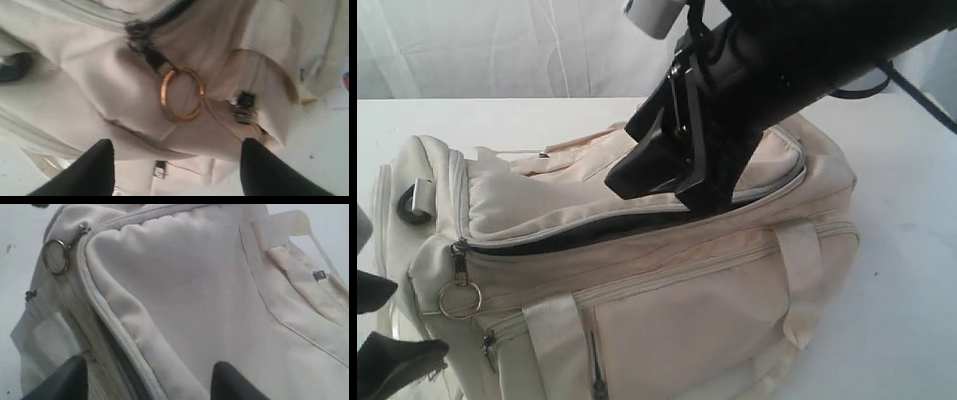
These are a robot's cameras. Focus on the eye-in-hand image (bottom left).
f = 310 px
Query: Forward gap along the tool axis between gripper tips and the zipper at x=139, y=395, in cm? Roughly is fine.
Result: About 6 cm along the axis.
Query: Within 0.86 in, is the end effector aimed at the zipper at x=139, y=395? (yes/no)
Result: no
